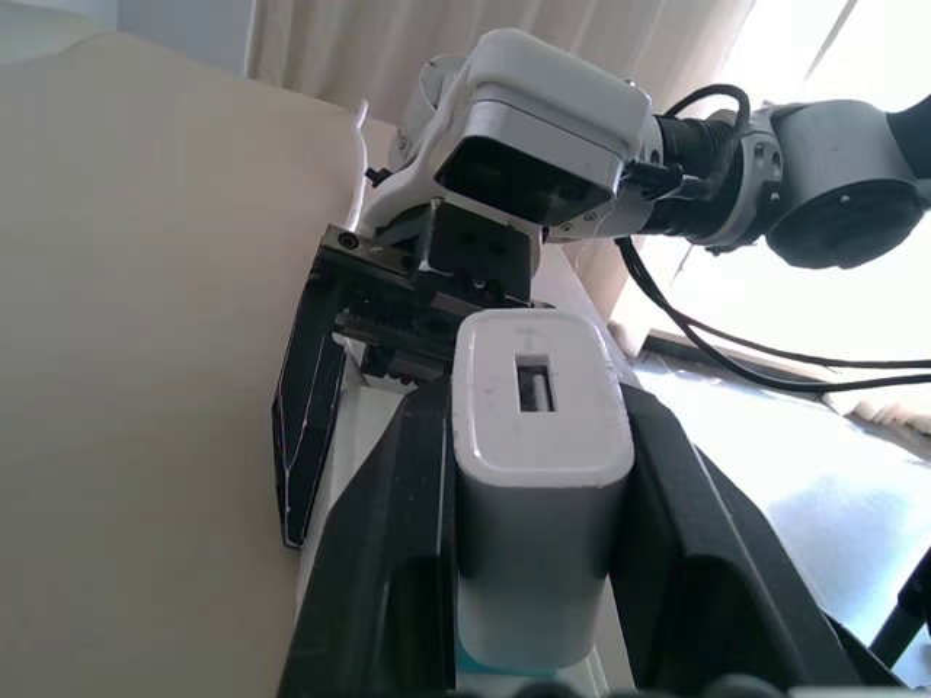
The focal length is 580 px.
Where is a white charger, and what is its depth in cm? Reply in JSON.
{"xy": [541, 487], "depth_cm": 6.8}
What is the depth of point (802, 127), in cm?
27.5
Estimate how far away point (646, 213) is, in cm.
26.9
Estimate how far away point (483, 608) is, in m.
0.081
